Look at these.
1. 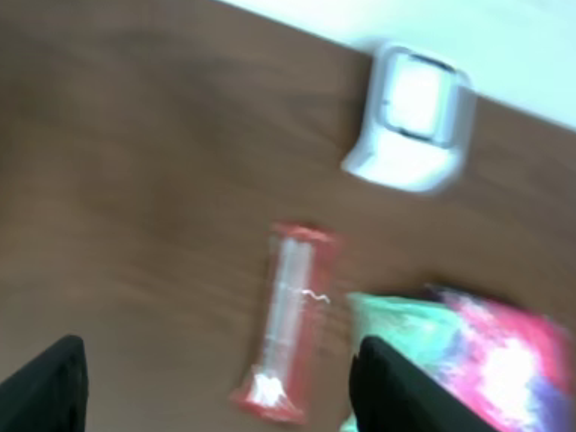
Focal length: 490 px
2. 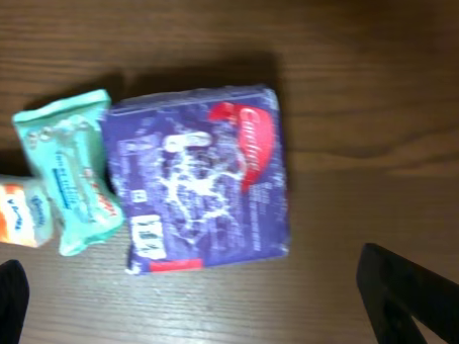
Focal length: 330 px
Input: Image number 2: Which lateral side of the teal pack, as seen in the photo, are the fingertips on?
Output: right
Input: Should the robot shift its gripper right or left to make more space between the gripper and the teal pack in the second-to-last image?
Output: left
